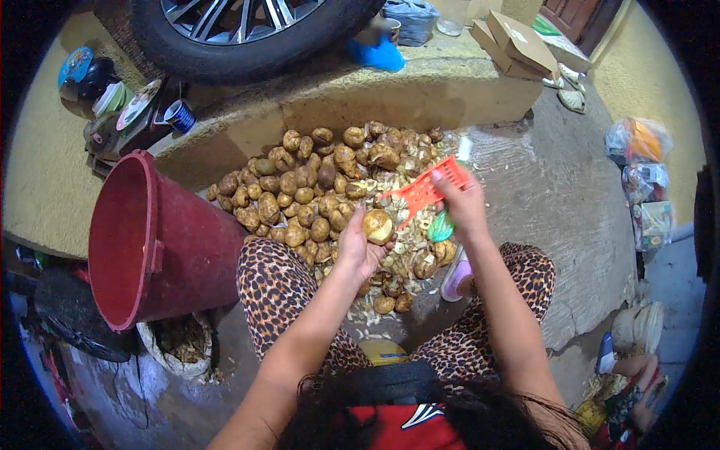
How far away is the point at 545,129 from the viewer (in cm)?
75.1

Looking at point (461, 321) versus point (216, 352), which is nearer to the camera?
point (461, 321)

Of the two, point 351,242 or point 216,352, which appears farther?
point 216,352

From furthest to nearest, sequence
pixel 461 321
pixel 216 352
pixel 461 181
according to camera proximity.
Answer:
pixel 216 352
pixel 461 321
pixel 461 181

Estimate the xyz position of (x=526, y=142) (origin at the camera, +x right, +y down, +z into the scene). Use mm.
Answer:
(725, -352, 765)

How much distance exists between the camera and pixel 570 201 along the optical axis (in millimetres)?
691

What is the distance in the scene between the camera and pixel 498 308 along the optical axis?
10.30 inches

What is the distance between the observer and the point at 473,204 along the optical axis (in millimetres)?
283

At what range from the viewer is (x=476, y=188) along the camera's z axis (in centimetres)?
29.5

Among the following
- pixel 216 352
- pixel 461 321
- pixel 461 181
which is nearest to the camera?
pixel 461 181

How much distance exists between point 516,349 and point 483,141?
0.839 m

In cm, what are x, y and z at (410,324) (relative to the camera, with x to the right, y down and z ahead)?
(17.9, 34.9, 73.2)

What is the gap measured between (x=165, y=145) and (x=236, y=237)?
0.423 metres

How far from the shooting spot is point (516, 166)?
0.768 meters

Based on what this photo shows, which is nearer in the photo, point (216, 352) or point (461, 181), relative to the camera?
point (461, 181)

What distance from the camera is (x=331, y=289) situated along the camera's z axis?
1.017 ft

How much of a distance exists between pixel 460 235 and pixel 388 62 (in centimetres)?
54.1

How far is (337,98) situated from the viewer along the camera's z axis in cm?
61.1

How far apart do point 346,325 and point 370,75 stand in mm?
789

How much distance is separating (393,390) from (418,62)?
800mm

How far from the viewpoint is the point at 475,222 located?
281mm

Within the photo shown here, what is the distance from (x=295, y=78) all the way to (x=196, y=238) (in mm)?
506

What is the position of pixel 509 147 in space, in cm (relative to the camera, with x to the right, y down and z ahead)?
(63.2, -31.9, 78.1)
